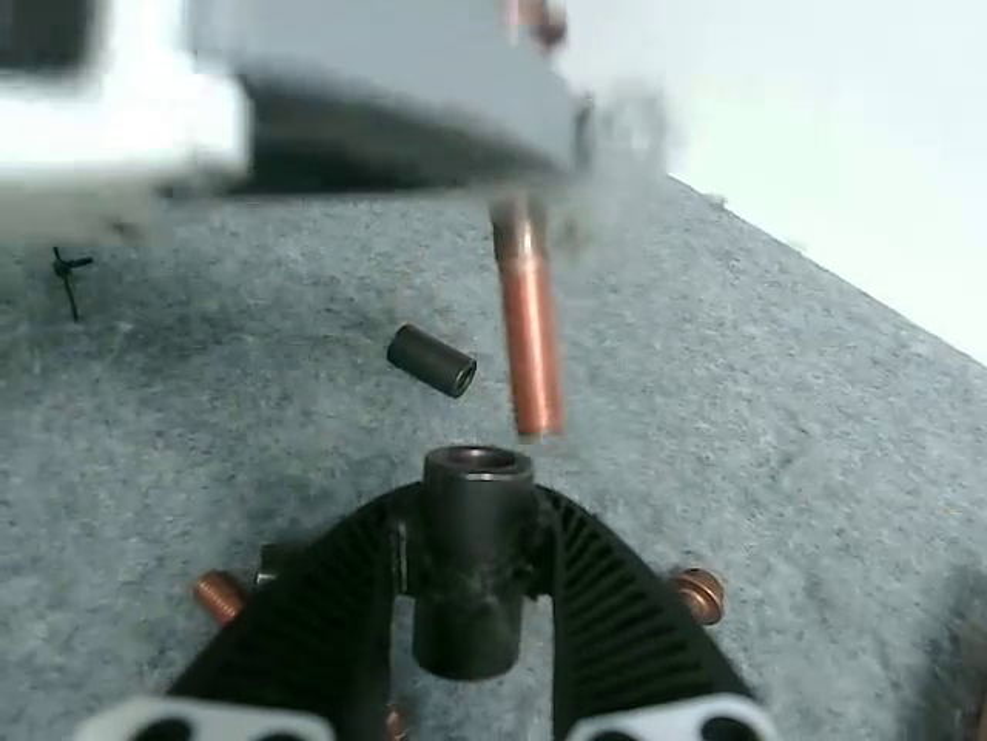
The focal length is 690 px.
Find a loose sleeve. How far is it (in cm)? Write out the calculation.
Pixel: (429, 360)
Opposite edges: (391, 339), (470, 382)
Apparent span = √((470 − 391)² + (382 − 339)²) = 90 px
Actual span ≈ 3.6 cm
Depth = focal length × actual span ÷ apparent span = 690 × 3.6 ÷ 90 = 27.6 cm
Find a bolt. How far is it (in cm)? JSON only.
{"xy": [528, 324], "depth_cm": 11.7}
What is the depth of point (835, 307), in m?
0.416
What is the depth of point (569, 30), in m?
0.517
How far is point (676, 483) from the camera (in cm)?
27.9
